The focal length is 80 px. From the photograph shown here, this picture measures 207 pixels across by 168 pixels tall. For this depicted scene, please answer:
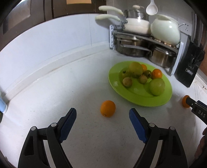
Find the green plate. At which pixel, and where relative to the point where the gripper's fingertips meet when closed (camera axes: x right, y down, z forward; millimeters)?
(135, 99), offset (77, -7, 42)

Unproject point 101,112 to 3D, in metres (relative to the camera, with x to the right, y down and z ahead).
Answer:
(-0.002, 0.049, 0.154)

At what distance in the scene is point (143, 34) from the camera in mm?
284

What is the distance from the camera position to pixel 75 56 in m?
0.37

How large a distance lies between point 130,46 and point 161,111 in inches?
11.76

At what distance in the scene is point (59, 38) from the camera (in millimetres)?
276

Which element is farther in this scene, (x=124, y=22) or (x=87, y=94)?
(x=124, y=22)

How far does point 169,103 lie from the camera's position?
0.548ft

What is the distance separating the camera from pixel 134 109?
3.91 inches

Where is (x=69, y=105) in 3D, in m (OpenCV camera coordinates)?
(-0.084, 0.047, 0.187)

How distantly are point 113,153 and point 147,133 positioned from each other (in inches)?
3.59

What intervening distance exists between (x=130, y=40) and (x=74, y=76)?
306mm

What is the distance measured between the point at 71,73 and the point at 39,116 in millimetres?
198

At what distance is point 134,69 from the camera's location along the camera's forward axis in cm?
22.5

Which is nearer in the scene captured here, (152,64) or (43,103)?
(43,103)

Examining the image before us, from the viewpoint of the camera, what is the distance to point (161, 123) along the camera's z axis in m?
0.13

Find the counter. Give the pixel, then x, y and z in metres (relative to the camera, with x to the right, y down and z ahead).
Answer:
[64,90], at (-0.118, 0.009, 0.227)

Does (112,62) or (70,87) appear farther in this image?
(112,62)

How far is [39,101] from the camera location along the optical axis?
0.647ft
